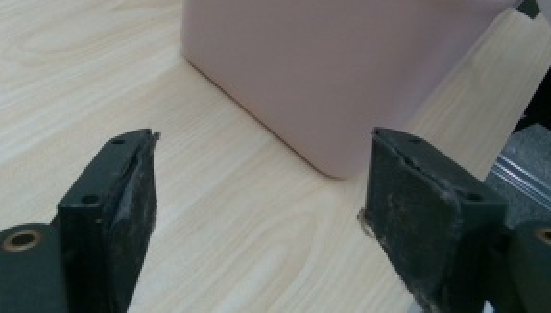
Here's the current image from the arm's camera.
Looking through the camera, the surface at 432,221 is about 3.2 inches away.
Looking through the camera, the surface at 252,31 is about 8.3 inches away.
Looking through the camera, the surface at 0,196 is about 7.1 inches away.
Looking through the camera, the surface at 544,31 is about 15.8 inches away.
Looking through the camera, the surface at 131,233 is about 3.2 inches away.
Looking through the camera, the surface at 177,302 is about 7.0 inches away.
